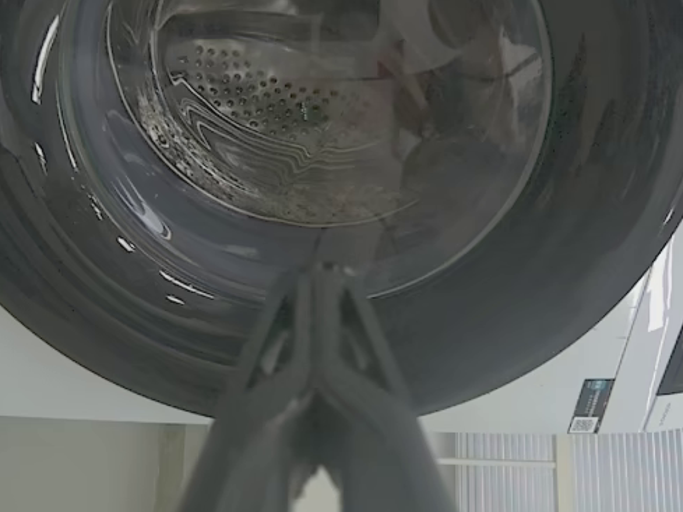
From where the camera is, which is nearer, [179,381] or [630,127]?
[630,127]

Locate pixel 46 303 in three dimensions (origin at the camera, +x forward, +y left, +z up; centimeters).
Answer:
(47.7, 20.7, -3.3)

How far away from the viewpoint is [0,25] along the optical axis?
1.287ft

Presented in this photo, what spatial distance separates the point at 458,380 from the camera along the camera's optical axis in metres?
0.50

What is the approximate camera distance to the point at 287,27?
1.501ft

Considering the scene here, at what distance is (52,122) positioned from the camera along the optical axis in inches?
17.44

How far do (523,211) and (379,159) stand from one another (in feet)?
0.36

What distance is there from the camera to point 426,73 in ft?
1.50

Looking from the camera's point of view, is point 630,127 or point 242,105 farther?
point 242,105

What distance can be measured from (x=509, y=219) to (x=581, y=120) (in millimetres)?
81

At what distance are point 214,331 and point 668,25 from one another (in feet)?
1.16

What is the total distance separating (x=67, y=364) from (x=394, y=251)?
0.29 meters

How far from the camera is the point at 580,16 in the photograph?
0.38 metres

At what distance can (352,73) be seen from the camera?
1.541ft

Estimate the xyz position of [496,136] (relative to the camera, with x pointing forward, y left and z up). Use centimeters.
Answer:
(45.5, -10.3, 8.0)

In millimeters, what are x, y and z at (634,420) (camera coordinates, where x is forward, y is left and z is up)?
(592, -252, -141)

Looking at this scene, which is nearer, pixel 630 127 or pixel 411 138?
pixel 630 127

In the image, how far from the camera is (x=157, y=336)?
0.50 metres

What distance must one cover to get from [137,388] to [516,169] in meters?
0.32

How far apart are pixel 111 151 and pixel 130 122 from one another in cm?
2.8

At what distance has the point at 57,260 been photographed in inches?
18.38
